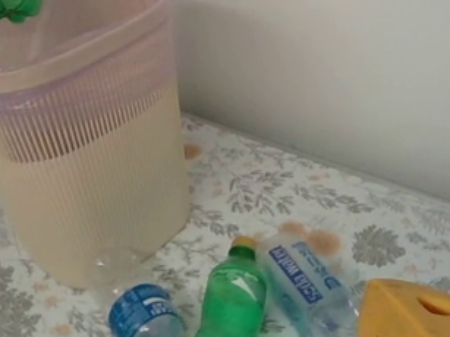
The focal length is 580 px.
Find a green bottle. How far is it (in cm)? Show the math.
Pixel: (235, 295)
Edge pixels: (202, 307), (263, 316)
Size in the image = sqrt((263 - 202)^2 + (316 - 307)^2) = 62 px
Physical size ≈ 5.9 cm
Distance = focal length * physical size / size in the image = 580 * 5.9 / 62 = 55.2 cm
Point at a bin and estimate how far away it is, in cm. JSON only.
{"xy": [62, 97], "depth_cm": 52.9}
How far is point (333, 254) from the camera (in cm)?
65.3
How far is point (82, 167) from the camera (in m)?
0.58
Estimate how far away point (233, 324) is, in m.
0.54
